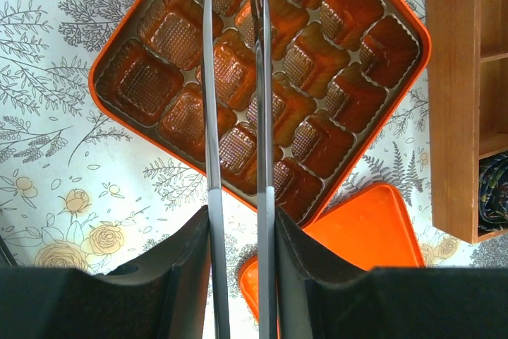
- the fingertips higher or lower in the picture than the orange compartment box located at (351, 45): lower
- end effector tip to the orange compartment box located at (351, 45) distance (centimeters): 16.0
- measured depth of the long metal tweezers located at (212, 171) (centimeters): 12.9
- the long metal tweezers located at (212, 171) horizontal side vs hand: left
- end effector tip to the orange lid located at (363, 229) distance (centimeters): 20.8
